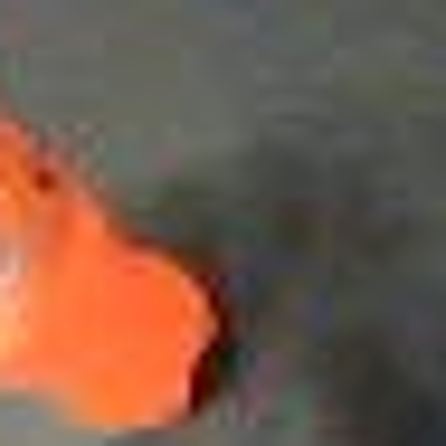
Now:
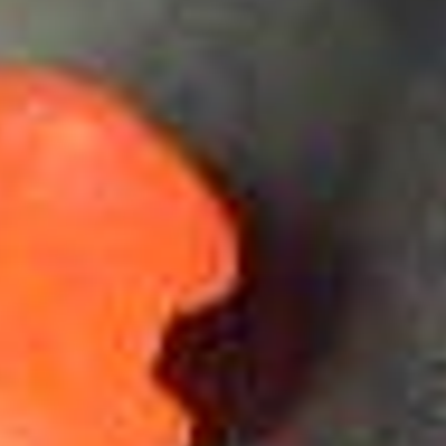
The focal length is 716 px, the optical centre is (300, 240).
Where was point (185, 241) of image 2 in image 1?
[204, 320]
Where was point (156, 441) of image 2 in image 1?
[186, 396]
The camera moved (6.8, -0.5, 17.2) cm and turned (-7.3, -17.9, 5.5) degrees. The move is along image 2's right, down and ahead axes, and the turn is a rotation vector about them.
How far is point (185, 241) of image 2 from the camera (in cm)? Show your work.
In image 1: (204, 320)
Lens distortion: small
Corrected for the turn = (204, 320) rotated by (7.3, 17.9, -5.5) degrees = (433, 226)
Parallax in x = 433 - 185 = 248 px
Pixels from centre = 433 - 300 = 133 px
Depth = (focal length * move right - pixels from centre * move ahead) / parallax = (716 * 6.8 - 133 * 17.2) / 248 = (4868.8 - 2287.6) / 248 = 2581.2 / 248 = 10.4 cm
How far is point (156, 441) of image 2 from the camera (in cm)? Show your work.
In image 1: (186, 396)
Lens distortion: too large to triangulate
Estimated depth ~ 10.4 cm
